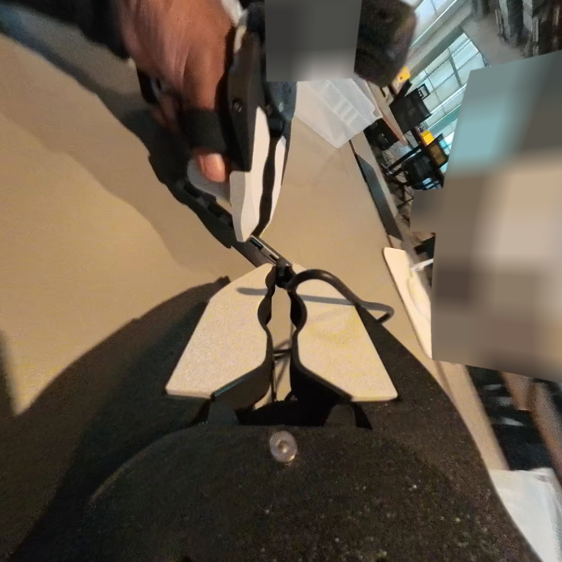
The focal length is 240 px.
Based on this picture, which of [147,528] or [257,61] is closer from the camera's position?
[147,528]

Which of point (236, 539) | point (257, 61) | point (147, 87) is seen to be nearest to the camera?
point (236, 539)

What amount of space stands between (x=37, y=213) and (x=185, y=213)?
3.41 inches

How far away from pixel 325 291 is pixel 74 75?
0.806 feet

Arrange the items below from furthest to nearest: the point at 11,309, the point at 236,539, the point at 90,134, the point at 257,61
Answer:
the point at 90,134, the point at 257,61, the point at 11,309, the point at 236,539

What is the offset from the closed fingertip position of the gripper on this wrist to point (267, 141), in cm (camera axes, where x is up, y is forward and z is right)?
(9.6, 3.1, -1.1)

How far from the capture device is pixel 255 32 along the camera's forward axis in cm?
14.3

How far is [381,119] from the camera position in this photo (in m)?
2.259

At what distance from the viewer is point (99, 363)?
0.121 metres

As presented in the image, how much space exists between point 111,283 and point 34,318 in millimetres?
36

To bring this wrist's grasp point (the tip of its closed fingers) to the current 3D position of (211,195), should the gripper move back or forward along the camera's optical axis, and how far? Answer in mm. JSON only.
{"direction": "forward", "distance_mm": 76}

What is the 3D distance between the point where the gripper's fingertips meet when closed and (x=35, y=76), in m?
0.209

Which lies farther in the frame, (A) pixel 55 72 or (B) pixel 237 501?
(A) pixel 55 72

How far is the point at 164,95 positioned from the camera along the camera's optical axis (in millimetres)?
173

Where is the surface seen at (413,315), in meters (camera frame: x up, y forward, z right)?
(-0.064, 0.438, 0.246)

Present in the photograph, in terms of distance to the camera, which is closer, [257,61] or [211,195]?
[257,61]

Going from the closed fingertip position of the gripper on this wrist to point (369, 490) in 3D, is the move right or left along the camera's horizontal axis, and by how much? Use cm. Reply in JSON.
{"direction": "right", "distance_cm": 1.6}

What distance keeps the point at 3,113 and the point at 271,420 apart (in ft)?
0.830

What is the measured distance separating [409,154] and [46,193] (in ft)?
17.840

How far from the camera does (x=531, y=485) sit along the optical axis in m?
0.236

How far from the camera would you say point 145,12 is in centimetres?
13.4

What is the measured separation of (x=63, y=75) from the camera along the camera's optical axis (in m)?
0.171

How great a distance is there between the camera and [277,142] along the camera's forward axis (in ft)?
0.640

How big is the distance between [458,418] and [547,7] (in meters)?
7.604

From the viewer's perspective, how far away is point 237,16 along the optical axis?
28.0 cm

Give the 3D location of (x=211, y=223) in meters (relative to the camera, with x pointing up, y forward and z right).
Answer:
(0.051, 0.208, -0.061)

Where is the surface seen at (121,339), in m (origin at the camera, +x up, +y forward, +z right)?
(-0.033, 0.132, -0.089)
